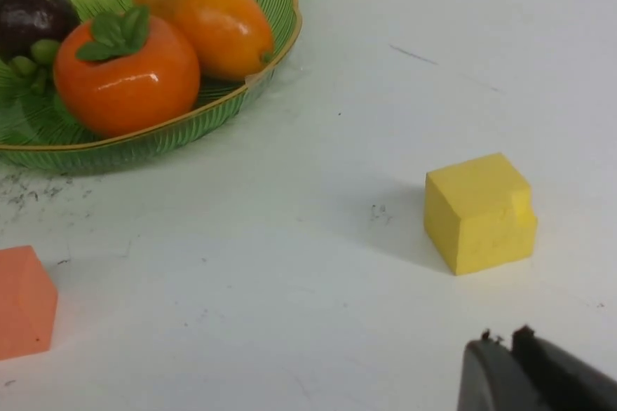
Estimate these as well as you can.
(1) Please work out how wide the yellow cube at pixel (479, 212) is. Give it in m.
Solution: 0.049
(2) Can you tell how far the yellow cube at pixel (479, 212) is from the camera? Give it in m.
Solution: 0.256
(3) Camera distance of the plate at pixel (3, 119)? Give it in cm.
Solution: 41.4
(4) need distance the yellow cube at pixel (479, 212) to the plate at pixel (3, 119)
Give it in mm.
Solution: 305
